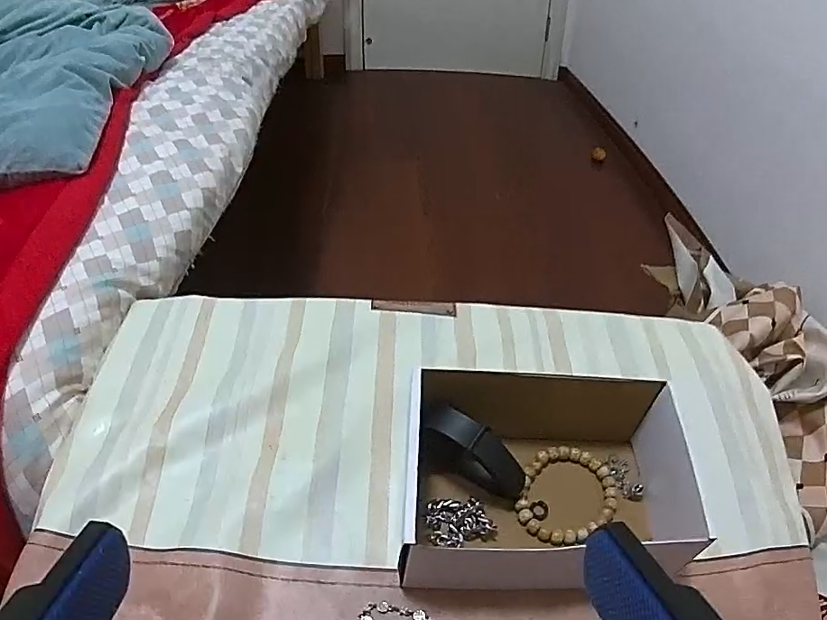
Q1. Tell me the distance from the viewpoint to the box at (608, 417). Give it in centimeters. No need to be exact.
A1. Close to 36 centimeters.

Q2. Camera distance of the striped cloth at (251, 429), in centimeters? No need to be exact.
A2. Somewhere near 39 centimeters.

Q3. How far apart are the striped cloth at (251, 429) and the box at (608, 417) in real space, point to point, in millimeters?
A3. That's roughly 253 millimeters.

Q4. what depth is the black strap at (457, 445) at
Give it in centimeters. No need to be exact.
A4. Close to 32 centimeters.

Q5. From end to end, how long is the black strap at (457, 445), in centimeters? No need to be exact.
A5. 7 centimeters end to end.

